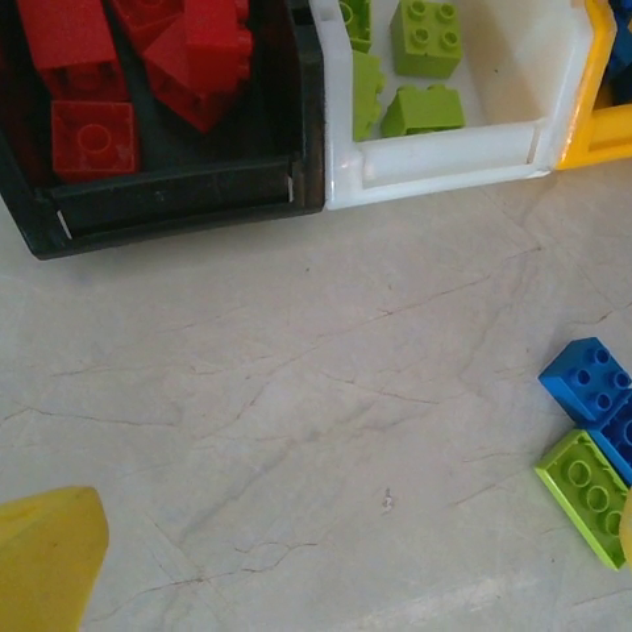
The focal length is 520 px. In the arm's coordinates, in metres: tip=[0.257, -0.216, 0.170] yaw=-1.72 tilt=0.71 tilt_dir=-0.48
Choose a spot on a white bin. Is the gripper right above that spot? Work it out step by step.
White bin: at (432, 171)
Going straight down, the gripper lands at: (272, 462)
Gap right in the image ≈ 0.065 m
Gap up in the image ≈ 0.130 m
Image right, in the arm's axes = (cos(yaw), sin(yaw)) = (cos(-1.72), sin(-1.72)) = (-0.149, -0.989)
Image up, in the arm's axes = (-sin(yaw), cos(yaw)) = (0.989, -0.149)
Move = gap right × image right + gap up × image up = 0.065 × (-0.149, -0.989) + 0.130 × (0.989, -0.149) = (0.119, -0.084) m
Goal = tip + move = (0.257, -0.216) + (0.119, -0.084) = (0.376, -0.300) m
Distance to move = √(0.119² + (-0.084)²) = 0.146 m
Lined up (within 0.02 m)? 0.146 ≥ 0.02, so no
